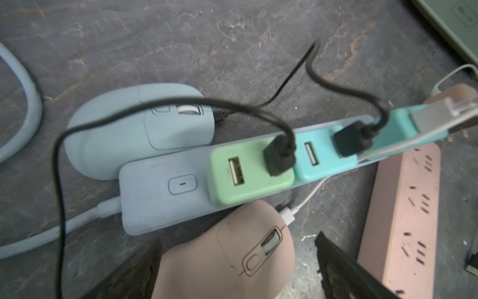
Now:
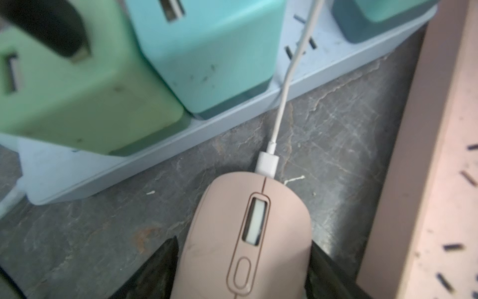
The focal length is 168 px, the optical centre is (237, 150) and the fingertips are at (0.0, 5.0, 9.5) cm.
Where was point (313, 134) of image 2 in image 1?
[322, 206]
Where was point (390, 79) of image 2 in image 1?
[363, 179]
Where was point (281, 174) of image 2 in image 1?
[301, 231]
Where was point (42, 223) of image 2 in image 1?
[92, 249]
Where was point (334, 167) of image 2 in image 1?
[333, 231]
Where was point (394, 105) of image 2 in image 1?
[365, 196]
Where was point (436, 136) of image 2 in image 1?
[389, 224]
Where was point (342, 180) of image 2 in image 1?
[337, 241]
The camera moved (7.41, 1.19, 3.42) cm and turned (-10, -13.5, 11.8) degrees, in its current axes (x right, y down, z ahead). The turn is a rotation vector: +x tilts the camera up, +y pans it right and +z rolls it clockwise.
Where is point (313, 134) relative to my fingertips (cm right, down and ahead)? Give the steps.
Same point in image 1: (322, 206)
Lens distortion: small
Corrected for the turn = (322, 206) rotated by (10, 13.5, -11.8) degrees = (384, 157)
Disparity in x = 384 - 313 = 71 px
Pixels from centre = 384 - 237 = 147 px
Depth = (focal length * move right - pixels from centre * move ahead) / disparity = (168 * 7.41 - 147 * 3.42) / 71 = (1244.88 - 502.74) / 71 = 742.14 / 71 = 10.5 cm
Right of the camera = (x - centre x) * depth / focal length = (313 - 237) * 10.5 / 168 = 4.8 cm
Down from the camera = (y - centre y) * depth / focal length = (134 - 150) * 10.5 / 168 = -1.0 cm
Offset = (right, down, depth) - fingertips = (4.8, -1.0, 10.5) - (0.0, 5.0, 9.5) = (4.8, -6.0, 1.0) cm
Would closing now pinch that exact spot? no
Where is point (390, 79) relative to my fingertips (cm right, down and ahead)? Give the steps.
Same point in image 1: (363, 179)
Lens distortion: small
Corrected for the turn = (363, 179) rotated by (10, 13.5, -11.8) degrees = (440, 115)
Disparity in x = 440 - 390 = 50 px
Pixels from centre = 440 - 237 = 203 px
Depth = (focal length * move right - pixels from centre * move ahead) / disparity = (168 * 7.41 - 203 * 3.42) / 50 = (1244.88 - 694.26) / 50 = 550.62 / 50 = 11.0 cm
Right of the camera ≈ 10.0 cm
Down from the camera ≈ -4.3 cm
Offset = (right, down, depth) - fingertips = (10.0, -4.3, 11.0) - (0.0, 5.0, 9.5) = (10.0, -9.3, 1.5) cm
Would closing now pinch that exact spot? no
